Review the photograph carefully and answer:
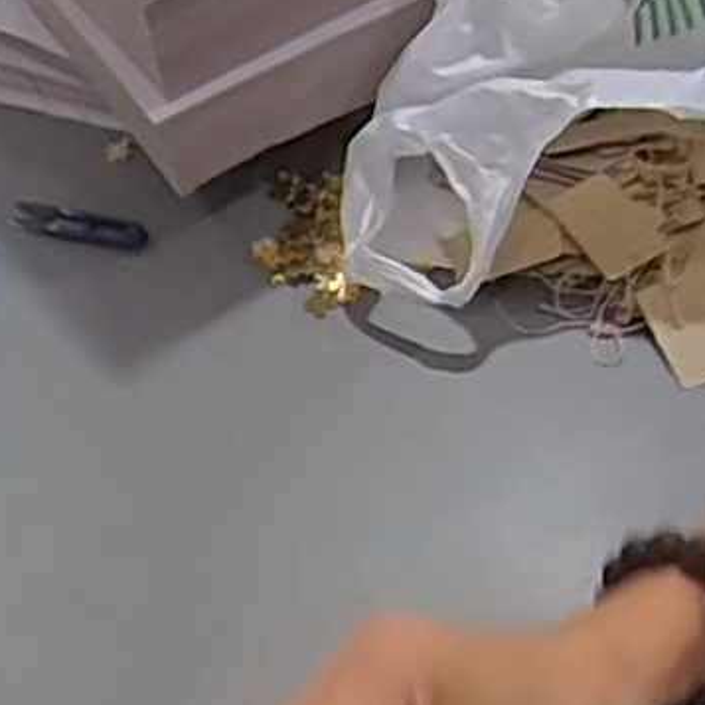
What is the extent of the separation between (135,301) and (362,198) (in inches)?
5.99

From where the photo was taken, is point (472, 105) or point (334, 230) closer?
point (472, 105)

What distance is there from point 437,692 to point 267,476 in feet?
1.120

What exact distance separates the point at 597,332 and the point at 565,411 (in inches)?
1.98

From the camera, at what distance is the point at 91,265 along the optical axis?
0.767 metres

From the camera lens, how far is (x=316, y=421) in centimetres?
68.9

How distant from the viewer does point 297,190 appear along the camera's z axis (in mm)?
785

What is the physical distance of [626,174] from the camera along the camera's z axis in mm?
720

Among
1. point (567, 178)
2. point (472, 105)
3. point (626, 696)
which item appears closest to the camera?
point (626, 696)

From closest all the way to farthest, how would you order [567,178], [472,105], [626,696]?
[626,696]
[472,105]
[567,178]

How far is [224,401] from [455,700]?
1.241 ft

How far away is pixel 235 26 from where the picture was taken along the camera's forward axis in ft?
2.315

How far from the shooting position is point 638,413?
0.650 m

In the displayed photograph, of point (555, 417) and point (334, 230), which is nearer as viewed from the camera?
point (555, 417)

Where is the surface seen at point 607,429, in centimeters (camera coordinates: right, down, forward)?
(13.8, 4.2, 65.3)

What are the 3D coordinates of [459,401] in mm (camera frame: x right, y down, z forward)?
(60, 28, 676)

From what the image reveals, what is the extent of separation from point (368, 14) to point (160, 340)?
234 millimetres

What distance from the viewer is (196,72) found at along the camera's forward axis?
0.709 meters

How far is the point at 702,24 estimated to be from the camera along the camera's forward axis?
0.689 m

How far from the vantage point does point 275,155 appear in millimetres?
780

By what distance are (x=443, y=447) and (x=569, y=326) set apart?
10.0 centimetres

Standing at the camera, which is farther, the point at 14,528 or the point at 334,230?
the point at 334,230

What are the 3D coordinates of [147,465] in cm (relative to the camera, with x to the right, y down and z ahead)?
(-11.7, 6.4, 69.0)
